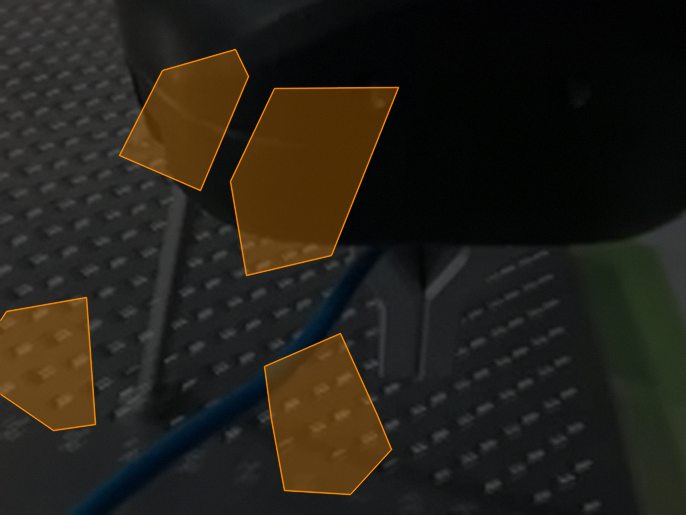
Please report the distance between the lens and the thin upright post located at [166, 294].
roughly 29.4 cm

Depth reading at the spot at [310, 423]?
roughly 33.9 cm

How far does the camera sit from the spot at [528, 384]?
roughly 38.6 cm

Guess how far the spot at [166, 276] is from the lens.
roughly 29.1 cm

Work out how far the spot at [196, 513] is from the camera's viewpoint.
roughly 29.5 cm

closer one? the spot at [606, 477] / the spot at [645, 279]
the spot at [606, 477]

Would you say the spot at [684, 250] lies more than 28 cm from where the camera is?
yes

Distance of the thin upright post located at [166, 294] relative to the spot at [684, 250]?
roughly 33.2 cm

